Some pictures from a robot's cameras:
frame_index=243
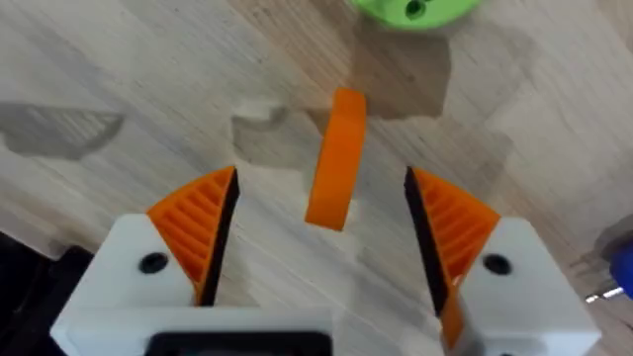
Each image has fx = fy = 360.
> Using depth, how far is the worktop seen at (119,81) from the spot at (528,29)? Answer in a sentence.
The distance from the worktop seen at (119,81) to the spot at (528,29) is 258 mm.
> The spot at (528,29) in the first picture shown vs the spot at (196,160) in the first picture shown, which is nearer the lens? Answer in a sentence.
Of the spot at (528,29) in the first picture shown and the spot at (196,160) in the first picture shown, the shallower in depth is the spot at (528,29) in the first picture shown.
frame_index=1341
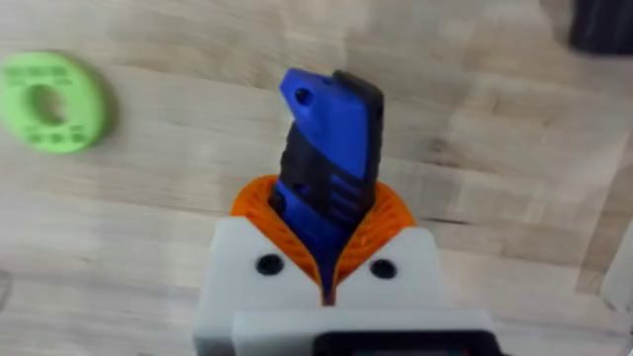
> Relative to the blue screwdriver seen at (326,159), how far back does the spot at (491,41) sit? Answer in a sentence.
The spot at (491,41) is more remote from the camera than the blue screwdriver seen at (326,159) by 157 mm.
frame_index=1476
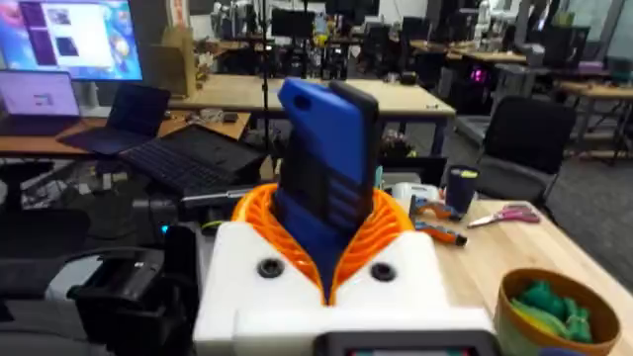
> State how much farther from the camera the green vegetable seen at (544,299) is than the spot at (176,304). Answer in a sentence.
Depth-wise, the green vegetable seen at (544,299) exceeds the spot at (176,304) by 175 mm.
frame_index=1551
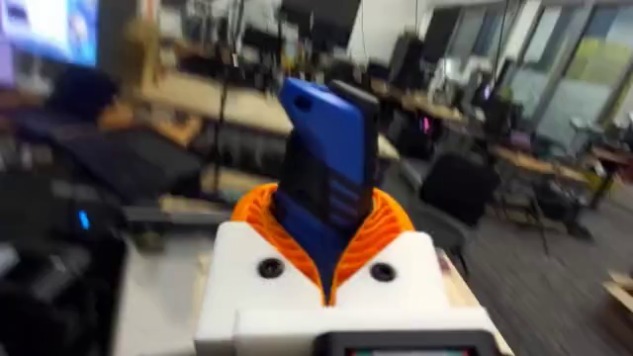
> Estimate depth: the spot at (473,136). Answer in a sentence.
Measured from the camera, the spot at (473,136) is 3214 mm away.
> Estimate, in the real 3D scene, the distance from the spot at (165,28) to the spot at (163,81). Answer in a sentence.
The segment joining the spot at (165,28) and the spot at (163,81) has a length of 1838 mm.
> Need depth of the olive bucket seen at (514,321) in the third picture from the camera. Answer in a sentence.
The camera depth at the olive bucket seen at (514,321) in the third picture is 462 mm.
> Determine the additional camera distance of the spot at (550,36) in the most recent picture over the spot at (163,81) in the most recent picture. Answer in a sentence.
Taking the spot at (163,81) in the most recent picture as the reference, the spot at (550,36) in the most recent picture is farther away by 2078 mm.
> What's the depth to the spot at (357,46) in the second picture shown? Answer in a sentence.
The spot at (357,46) in the second picture shown lies at roughly 323 mm from the camera.
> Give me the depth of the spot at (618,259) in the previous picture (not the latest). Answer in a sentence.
The camera depth at the spot at (618,259) in the previous picture (not the latest) is 1932 mm.
